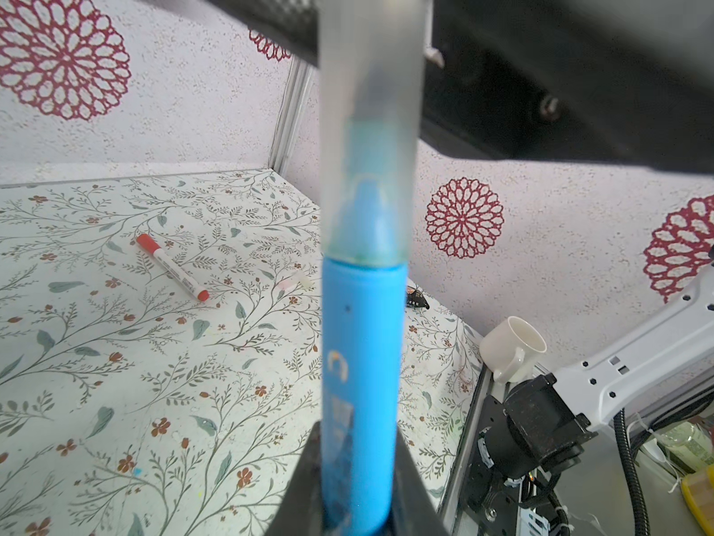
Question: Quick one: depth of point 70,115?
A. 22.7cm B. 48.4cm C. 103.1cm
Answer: B.

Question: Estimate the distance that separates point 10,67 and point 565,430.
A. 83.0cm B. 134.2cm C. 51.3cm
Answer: A.

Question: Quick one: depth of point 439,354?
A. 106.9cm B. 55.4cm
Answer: B.

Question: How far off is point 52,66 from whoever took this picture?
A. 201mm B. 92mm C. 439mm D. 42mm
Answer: C.

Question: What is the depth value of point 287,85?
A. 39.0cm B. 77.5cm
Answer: B.

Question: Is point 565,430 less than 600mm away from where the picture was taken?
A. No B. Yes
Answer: B.

